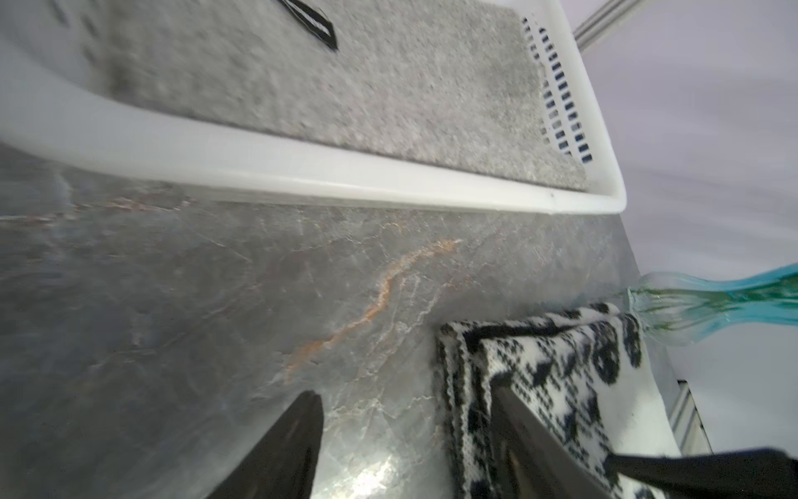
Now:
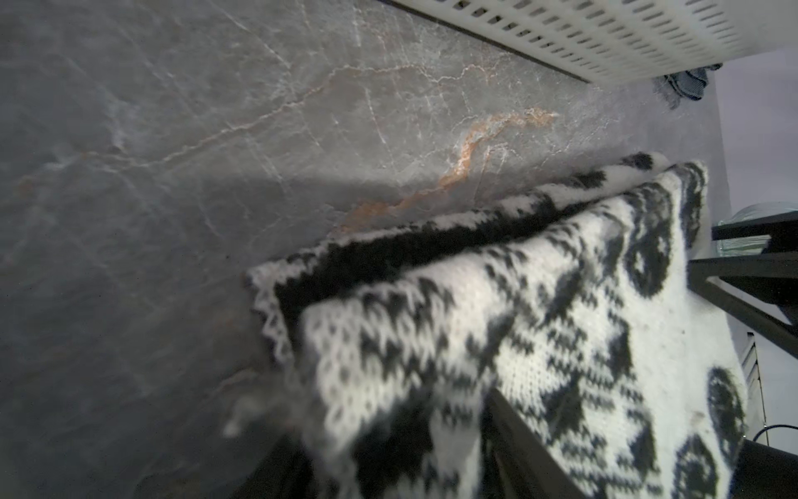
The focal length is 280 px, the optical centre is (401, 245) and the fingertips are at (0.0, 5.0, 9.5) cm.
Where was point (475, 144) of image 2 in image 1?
[392, 279]
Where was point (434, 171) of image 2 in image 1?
[359, 308]
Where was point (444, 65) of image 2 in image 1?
[366, 230]
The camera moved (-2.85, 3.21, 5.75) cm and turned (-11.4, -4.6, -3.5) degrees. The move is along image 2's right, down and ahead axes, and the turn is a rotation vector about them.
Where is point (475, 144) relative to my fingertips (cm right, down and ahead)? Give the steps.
In image 1: (392, 279)
Lens distortion: small, but non-square pixels can throw off triangulation
Estimated depth ≈ 14.6 cm
Right of the camera ≈ 3.9 cm
Down from the camera ≈ -5.0 cm
From the fingertips = (right, down, depth) − fingertips = (3.9, -5.0, 14.6) − (0.0, 5.0, 9.5) = (3.9, -10.0, 5.1) cm
Between the fingers? no
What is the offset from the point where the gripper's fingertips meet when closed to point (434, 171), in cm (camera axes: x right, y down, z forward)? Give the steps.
In image 1: (359, 308)
Lens distortion: small, but non-square pixels can throw off triangulation
Estimated depth ≈ 13.0 cm
Right of the camera ≈ 1.5 cm
Down from the camera ≈ -3.2 cm
From the fingertips = (right, down, depth) − fingertips = (1.5, -3.2, 13.0) − (0.0, 5.0, 9.5) = (1.5, -8.2, 3.5) cm
Between the fingers? no
